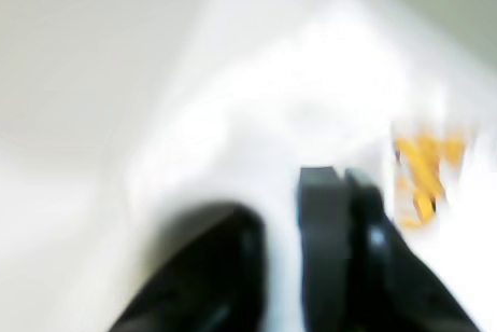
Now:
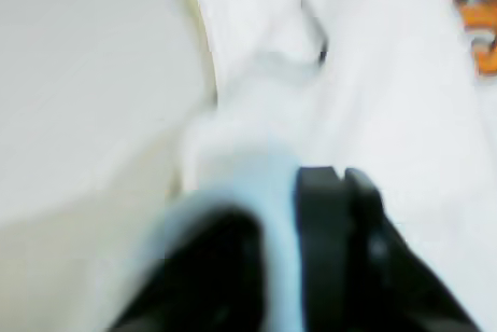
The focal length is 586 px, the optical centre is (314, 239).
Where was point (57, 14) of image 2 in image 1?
[43, 310]
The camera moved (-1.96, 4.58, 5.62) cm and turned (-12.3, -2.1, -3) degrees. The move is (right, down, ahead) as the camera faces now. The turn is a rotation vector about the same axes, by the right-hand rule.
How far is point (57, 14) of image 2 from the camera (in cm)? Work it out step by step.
Match in image 1: (43, 310)
Lens distortion: small
Corrected for the turn = (43, 310) rotated by (12.3, 2.1, 3) degrees = (69, 170)
Parallax in y = 170 - 14 = 156 px
Pixels from centre = 170 - 239 = -69 px
Depth = (focal length * move down - pixels from centre * move ahead) / parallax = (586 * 4.58 - (-69) * 5.62) / 156 = (2683.88 - (-387.78)) / 156 = 3071.66 / 156 = 19.7 cm
